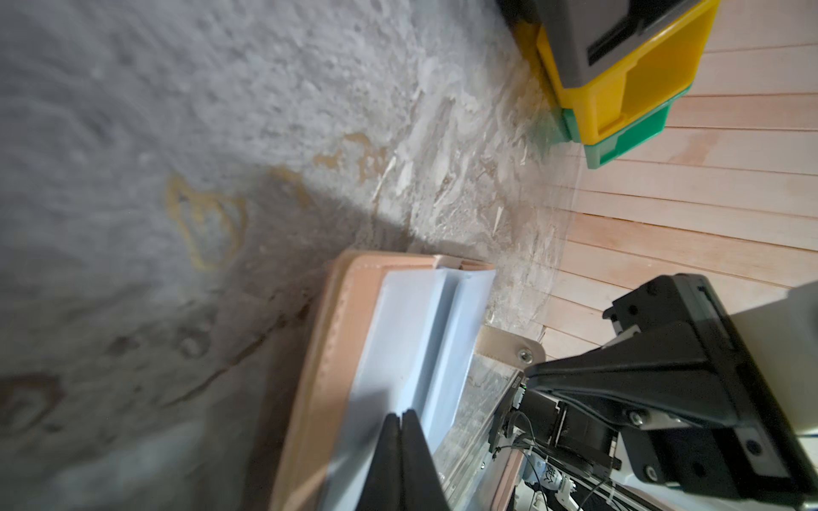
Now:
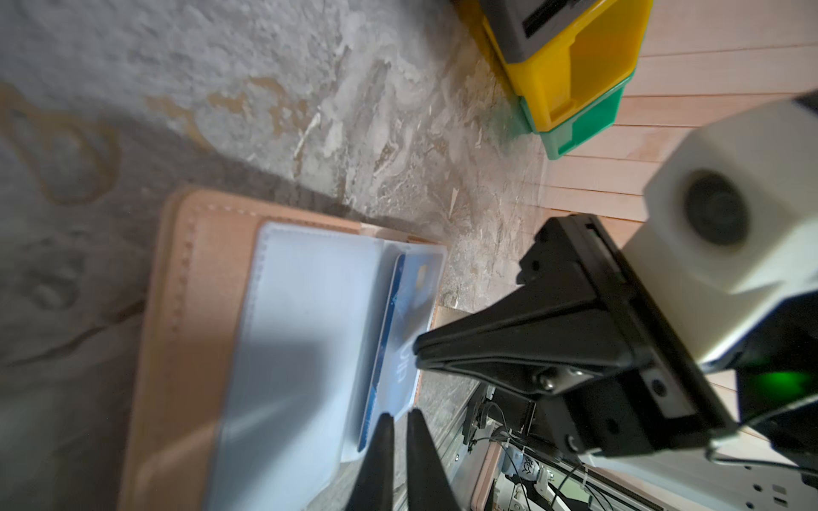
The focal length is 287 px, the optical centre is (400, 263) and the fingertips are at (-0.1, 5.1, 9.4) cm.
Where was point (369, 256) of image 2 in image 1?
[437, 285]
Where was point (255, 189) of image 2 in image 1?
[341, 234]
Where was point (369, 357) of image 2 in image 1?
[426, 377]
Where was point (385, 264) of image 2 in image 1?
[446, 290]
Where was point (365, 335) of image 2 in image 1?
[426, 358]
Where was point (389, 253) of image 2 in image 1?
[450, 280]
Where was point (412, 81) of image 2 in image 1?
[472, 111]
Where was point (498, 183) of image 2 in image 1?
[537, 195]
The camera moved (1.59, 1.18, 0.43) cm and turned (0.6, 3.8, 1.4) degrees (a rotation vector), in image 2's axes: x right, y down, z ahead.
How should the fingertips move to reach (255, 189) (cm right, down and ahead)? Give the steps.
Match in image 1: (341, 234)
Lens distortion: small
With the camera's turn undone = (341, 234) rotated by (-0.6, -3.8, -1.4) degrees = (320, 238)
Parallax in x = 320 − 255 = 65 px
Pixels from centre = 320 − 400 = -80 px
Depth = (focal length × move right − pixels from centre × move ahead) ÷ parallax = (287 × 1.59 − (-80) × 0.43) ÷ 65 = (456.33 − (-34.4)) ÷ 65 = 490.73 ÷ 65 = 7.5 cm
Right of the camera = (x − centre x) × depth ÷ focal length = (255 − 400) × 7.5 ÷ 287 = -3.8 cm
Down from the camera = (y − centre y) × depth ÷ focal length = (189 − 263) × 7.5 ÷ 287 = -1.9 cm
From the fingertips = (right, down, depth) − fingertips = (-3.8, -1.9, 7.5) − (-0.1, 5.1, 9.4) = (-3.7, -7.0, -1.9) cm
Would closing now pinch that exact spot? no
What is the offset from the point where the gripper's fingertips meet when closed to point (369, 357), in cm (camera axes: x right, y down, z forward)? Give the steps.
Match in image 1: (426, 377)
Lens distortion: small
With the camera's turn undone = (426, 377) rotated by (-0.6, -3.8, -1.4) degrees = (410, 380)
Parallax in x = 410 − 369 = 41 px
Pixels from centre = 410 − 400 = 10 px
Depth = (focal length × move right − pixels from centre × move ahead) ÷ parallax = (287 × 1.59 − 10 × 0.43) ÷ 41 = (456.33 − 4.3) ÷ 41 = 452.03 ÷ 41 = 11.0 cm
Right of the camera ≈ -1.2 cm
Down from the camera ≈ 3.4 cm
From the fingertips = (right, down, depth) − fingertips = (-1.2, 3.4, 11.0) − (-0.1, 5.1, 9.4) = (-1.1, -1.7, 1.6) cm
Would closing now pinch that exact spot? no
